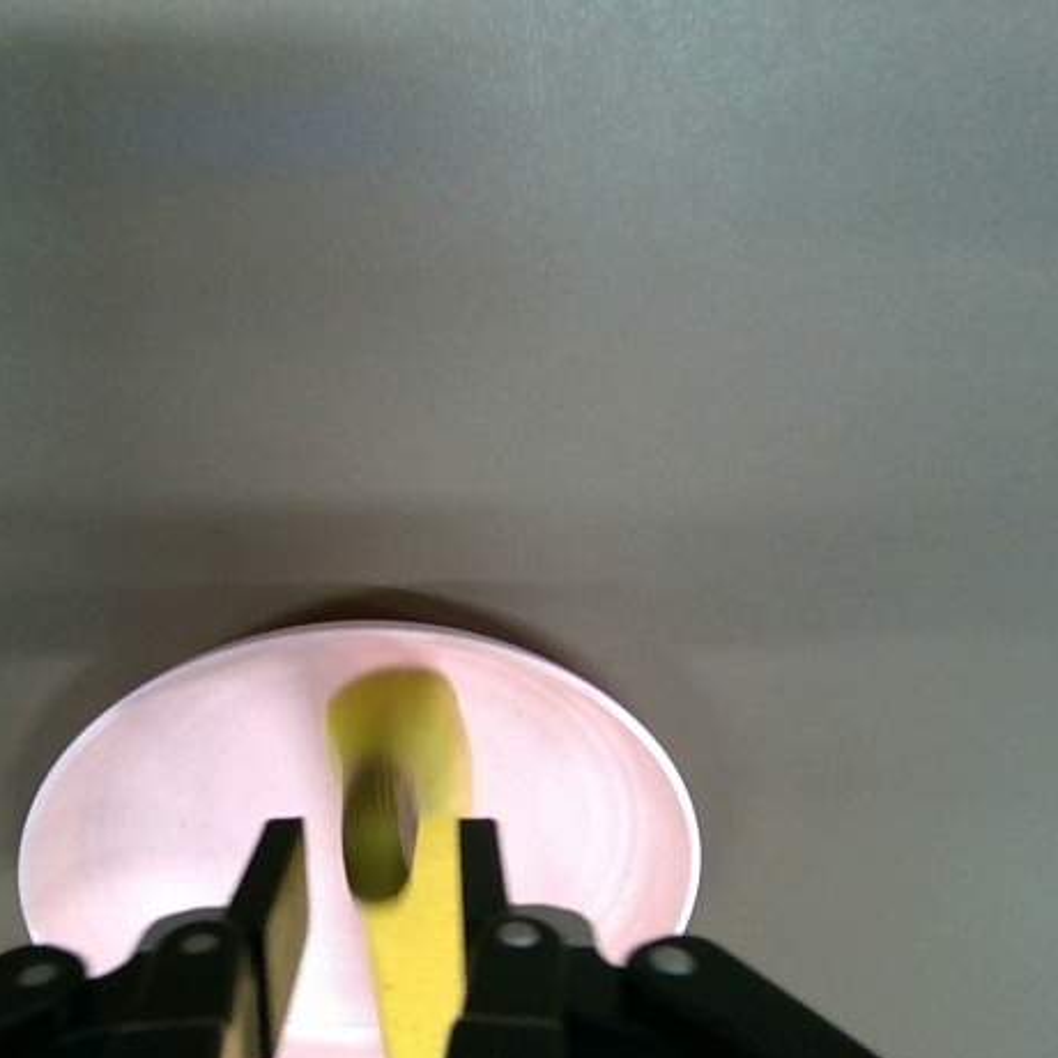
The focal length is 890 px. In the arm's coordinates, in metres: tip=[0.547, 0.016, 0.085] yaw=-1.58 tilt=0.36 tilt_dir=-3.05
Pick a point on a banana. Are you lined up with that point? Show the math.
Banana: pixel (403, 780)
Spot straight below the gripper: (381, 844)
Gap right in the image ≈ 0.005 m
Gap up in the image ≈ -0.001 m
Image right, in the arm's axes = (cos(yaw), sin(yaw)) = (cos(-1.58), sin(-1.58)) = (-0.009, -1.000)
Image up, in the arm's axes = (-sin(yaw), cos(yaw)) = (1.000, -0.009)
Move = gap right × image right + gap up × image up = 0.005 × (-0.009, -1.000) + (-0.001) × (1.000, -0.009) = (-0.001, -0.005) m
Goal = tip + move = (0.547, 0.016) + (-0.001, -0.005) = (0.546, 0.011) m
Distance to move = √((-0.001)² + (-0.005)²) = 0.005 m
Lined up (within 0.02 m)? 0.005 < 0.02, so yes
